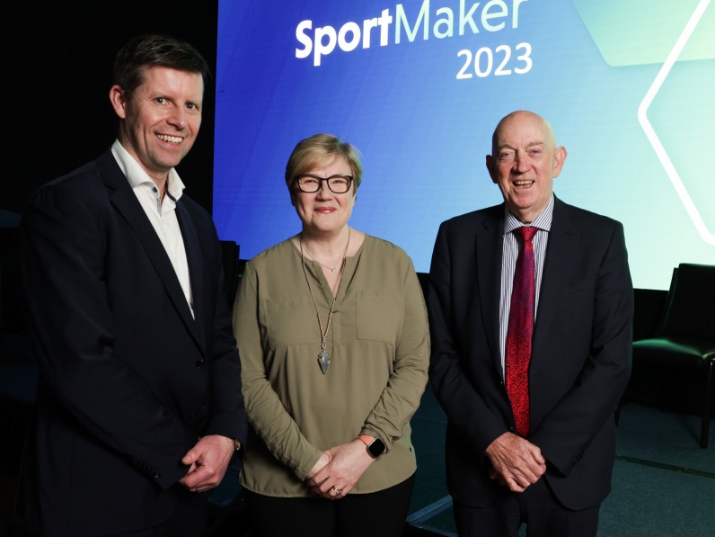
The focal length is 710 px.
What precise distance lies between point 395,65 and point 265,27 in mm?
1614

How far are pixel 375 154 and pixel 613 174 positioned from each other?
1.88m

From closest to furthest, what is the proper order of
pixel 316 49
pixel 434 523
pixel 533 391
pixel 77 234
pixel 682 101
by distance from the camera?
1. pixel 77 234
2. pixel 533 391
3. pixel 434 523
4. pixel 682 101
5. pixel 316 49

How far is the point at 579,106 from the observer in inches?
174

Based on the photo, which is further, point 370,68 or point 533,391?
point 370,68

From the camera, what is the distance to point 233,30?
6641 millimetres

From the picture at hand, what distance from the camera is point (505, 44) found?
15.5ft

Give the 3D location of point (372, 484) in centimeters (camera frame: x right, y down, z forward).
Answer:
(3, 47, 153)

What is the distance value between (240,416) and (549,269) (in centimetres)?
75

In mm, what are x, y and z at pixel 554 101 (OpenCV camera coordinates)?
(1257, -1065, 4505)

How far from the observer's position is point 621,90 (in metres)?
4.27

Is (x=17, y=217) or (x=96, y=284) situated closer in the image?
(x=96, y=284)

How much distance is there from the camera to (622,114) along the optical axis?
4.27m

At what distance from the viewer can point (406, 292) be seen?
1640 mm

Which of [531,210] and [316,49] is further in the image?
[316,49]

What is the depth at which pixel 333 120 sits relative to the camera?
5.80 m

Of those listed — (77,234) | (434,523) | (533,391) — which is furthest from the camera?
(434,523)

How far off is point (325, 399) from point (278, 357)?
14cm

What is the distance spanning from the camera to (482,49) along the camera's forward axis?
4840 millimetres

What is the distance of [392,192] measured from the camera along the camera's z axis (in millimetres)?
5395

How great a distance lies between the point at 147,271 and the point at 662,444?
327cm

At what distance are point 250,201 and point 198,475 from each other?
206 inches

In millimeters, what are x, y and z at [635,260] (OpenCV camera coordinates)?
(1702, -49, 4318)
